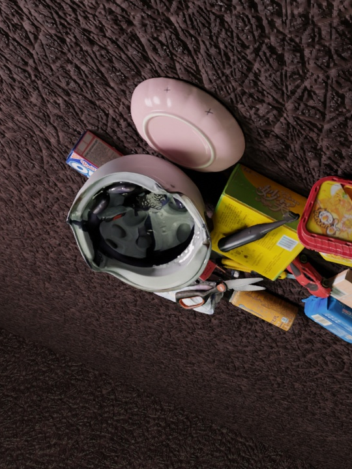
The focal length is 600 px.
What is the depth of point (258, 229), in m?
0.921
